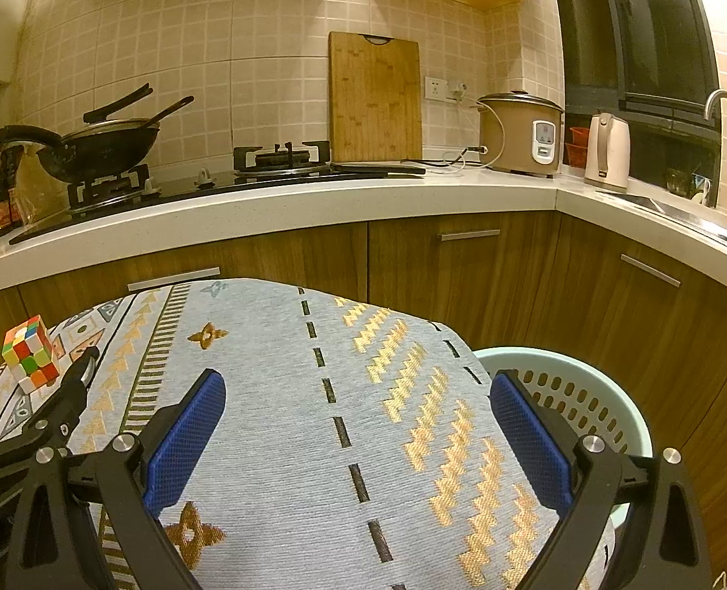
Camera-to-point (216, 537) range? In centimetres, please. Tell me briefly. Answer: Roughly 12.9cm from the viewpoint.
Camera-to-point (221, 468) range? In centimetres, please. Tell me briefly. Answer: Roughly 17.1cm from the viewpoint.
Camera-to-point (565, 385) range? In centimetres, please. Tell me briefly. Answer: Roughly 35.1cm from the viewpoint.
